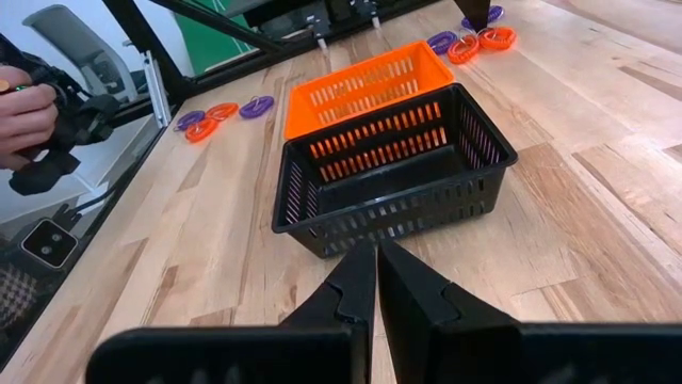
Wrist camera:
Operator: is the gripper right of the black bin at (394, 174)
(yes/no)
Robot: no
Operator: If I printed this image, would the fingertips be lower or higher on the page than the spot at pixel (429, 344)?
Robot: higher
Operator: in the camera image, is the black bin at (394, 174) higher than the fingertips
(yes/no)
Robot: yes
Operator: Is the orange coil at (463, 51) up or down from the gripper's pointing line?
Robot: up
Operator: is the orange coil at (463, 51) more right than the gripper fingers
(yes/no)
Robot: yes
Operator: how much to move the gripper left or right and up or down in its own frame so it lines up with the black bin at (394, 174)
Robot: right by 3.3 centimeters and down by 3.5 centimeters
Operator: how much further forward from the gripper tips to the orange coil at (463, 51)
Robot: 37.8 centimeters
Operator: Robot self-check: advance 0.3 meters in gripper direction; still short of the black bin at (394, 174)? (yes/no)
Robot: no
